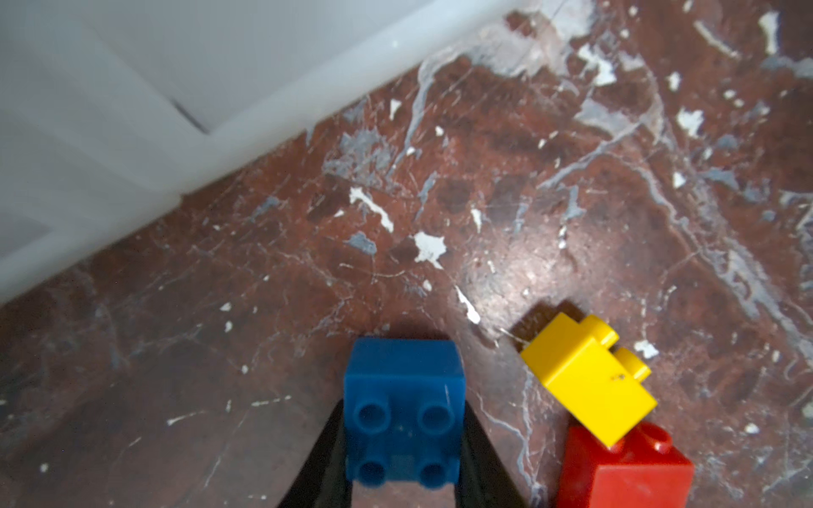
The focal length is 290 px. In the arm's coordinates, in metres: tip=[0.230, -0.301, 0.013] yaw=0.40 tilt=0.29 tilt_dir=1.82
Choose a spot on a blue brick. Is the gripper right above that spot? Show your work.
Blue brick: at (403, 411)
Where the gripper would land: (404, 413)
Offset right in the image ~ -0.001 m
Offset up in the image ~ 0.016 m
Image right, in the arm's axes = (cos(yaw), sin(yaw)) = (cos(0.40), sin(0.40)) = (0.921, 0.389)
Image up, in the arm's axes = (-sin(yaw), cos(yaw)) = (-0.389, 0.921)
Move = offset right * image right + offset up * image up = -0.001 * (0.921, 0.389) + 0.016 * (-0.389, 0.921) = (-0.007, 0.014) m
Target = tip + move = (0.230, -0.301) + (-0.007, 0.014) = (0.223, -0.287) m
Distance to move = sqrt((-0.007)**2 + 0.014**2) = 0.016 m
Lined up (within 0.02 m)? 0.016 < 0.02, so yes
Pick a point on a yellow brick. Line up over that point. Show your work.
Yellow brick: at (587, 377)
Where the gripper would land: (404, 413)
Offset right in the image ~ 0.052 m
Offset up in the image ~ 0.019 m
Image right, in the arm's axes = (cos(yaw), sin(yaw)) = (cos(0.40), sin(0.40)) = (0.921, 0.389)
Image up, in the arm's axes = (-sin(yaw), cos(yaw)) = (-0.389, 0.921)
Move = offset right * image right + offset up * image up = 0.052 * (0.921, 0.389) + 0.019 * (-0.389, 0.921) = (0.041, 0.038) m
Target = tip + move = (0.230, -0.301) + (0.041, 0.038) = (0.271, -0.263) m
Distance to move = sqrt(0.041**2 + 0.038**2) = 0.056 m
Already lined up (within 0.02 m)? 0.056 >= 0.02, so no
